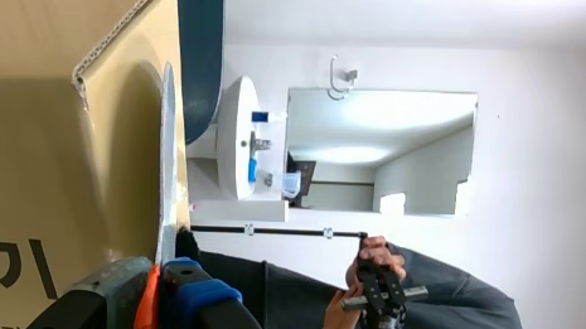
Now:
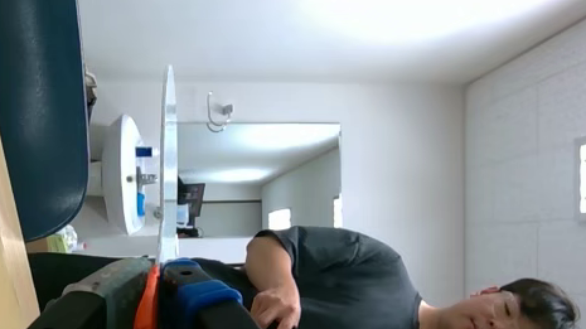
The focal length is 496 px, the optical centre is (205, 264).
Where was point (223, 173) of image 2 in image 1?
[337, 151]
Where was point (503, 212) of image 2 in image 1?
out of view
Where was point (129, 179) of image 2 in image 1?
[243, 143]
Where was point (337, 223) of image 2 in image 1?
[459, 210]
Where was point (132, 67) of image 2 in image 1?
[257, 28]
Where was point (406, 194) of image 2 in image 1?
[549, 178]
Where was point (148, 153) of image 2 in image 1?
[264, 118]
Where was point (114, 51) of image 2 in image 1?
[240, 10]
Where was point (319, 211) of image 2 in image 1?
[439, 196]
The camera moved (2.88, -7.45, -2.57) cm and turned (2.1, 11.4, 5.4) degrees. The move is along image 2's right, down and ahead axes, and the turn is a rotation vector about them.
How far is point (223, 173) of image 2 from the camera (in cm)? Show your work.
In image 1: (337, 151)
Lens distortion: small
Corrected for the turn = (337, 151) rotated by (-2.1, -11.4, -5.4) degrees = (225, 166)
Parallax in y = 166 - 173 = -7 px, too small to triangulate
Depth by eye ≈ 314.6 cm
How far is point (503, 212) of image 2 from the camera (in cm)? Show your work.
In image 1: out of view, so can't triangulate
Depth by eye ≈ 233.2 cm
